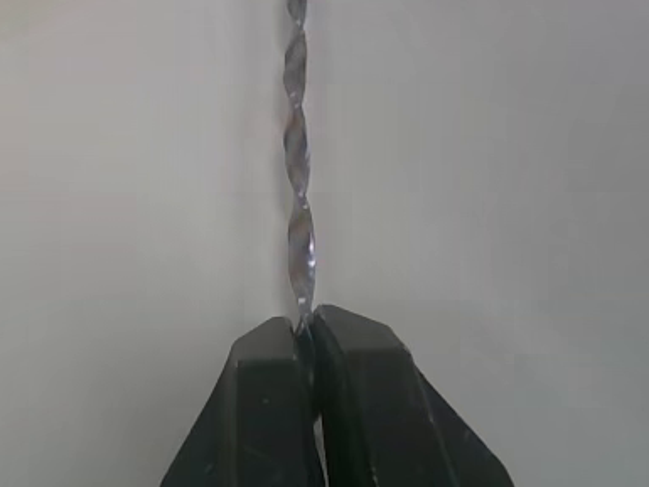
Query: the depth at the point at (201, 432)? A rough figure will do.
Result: 69 mm.
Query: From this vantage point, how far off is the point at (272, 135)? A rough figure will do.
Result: Approximately 124 mm.
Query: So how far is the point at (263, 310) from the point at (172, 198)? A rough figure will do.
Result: About 28 mm.
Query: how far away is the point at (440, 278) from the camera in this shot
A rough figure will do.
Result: It's about 110 mm away.
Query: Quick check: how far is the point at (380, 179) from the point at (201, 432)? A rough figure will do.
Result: It's about 64 mm.
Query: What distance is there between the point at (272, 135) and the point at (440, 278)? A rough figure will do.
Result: Roughly 41 mm.
